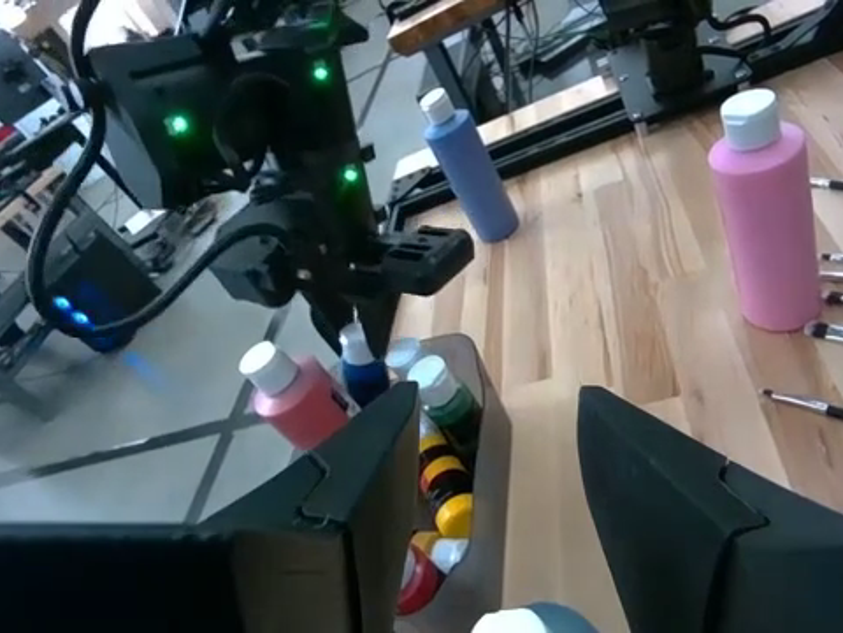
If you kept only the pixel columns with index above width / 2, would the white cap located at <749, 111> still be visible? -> yes
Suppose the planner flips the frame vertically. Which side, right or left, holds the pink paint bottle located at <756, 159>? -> right
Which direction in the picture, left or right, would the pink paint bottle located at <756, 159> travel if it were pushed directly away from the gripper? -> right
